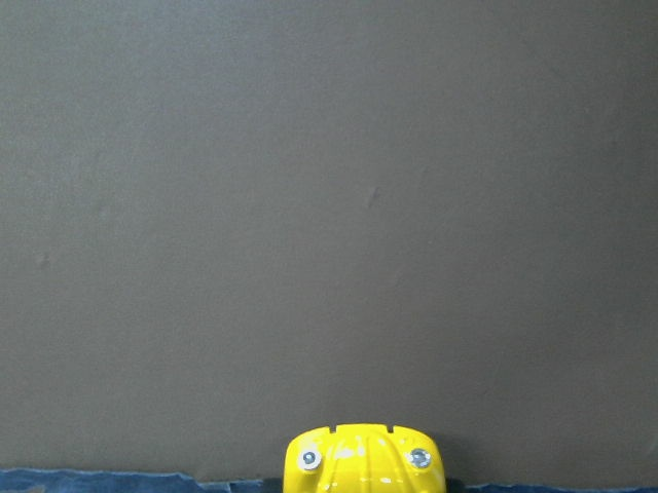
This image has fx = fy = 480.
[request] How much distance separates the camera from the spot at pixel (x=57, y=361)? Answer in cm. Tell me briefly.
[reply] Looks like 17.8 cm.
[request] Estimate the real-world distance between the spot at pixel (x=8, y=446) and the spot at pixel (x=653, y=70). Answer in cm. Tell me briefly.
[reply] approx 28.1 cm
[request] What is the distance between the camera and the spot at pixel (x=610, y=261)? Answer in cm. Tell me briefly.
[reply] Looks like 17.6 cm.
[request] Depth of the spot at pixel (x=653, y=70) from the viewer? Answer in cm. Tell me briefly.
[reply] About 18.2 cm from the camera.
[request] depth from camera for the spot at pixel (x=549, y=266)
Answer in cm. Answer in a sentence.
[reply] I'd estimate 17.6 cm.
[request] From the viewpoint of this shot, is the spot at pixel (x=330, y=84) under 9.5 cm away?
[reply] no
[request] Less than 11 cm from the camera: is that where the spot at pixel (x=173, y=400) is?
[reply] no
